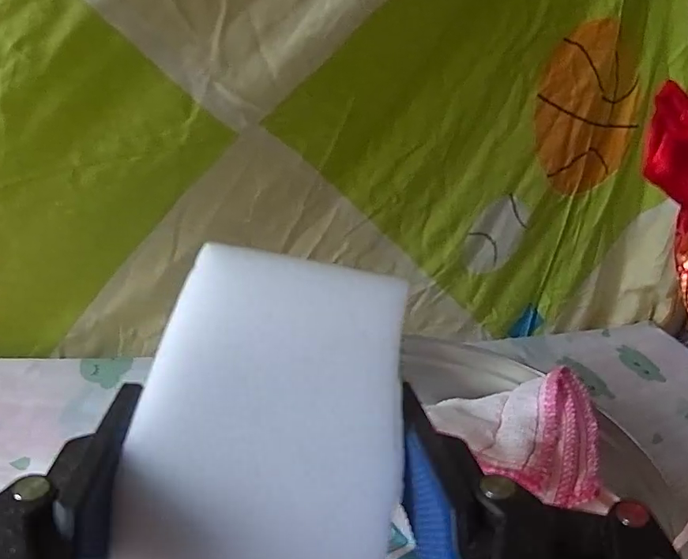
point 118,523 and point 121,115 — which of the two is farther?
point 121,115

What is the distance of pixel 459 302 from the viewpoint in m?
0.418

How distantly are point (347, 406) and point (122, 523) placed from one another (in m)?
0.052

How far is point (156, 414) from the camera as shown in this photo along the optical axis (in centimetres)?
9.1

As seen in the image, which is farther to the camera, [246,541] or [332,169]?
[332,169]

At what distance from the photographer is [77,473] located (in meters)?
0.072

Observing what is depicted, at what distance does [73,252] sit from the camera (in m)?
0.288

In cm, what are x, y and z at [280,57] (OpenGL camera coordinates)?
(-3.5, 13.4, -26.8)

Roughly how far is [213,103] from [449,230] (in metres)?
0.212

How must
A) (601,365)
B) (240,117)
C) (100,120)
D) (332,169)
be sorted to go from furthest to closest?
(601,365), (332,169), (240,117), (100,120)

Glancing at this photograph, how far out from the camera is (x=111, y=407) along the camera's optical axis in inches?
3.65

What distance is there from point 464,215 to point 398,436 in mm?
309

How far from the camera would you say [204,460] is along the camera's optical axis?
87 millimetres

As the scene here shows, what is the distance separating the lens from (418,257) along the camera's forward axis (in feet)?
1.273

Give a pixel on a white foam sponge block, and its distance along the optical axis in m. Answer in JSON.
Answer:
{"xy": [270, 427], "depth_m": 0.094}

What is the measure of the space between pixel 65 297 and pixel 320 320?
0.897 ft

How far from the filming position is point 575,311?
0.467 metres

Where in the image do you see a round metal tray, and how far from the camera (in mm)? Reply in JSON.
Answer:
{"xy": [633, 451], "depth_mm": 212}

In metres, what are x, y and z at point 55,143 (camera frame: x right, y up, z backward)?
(-0.168, 0.082, -0.240)
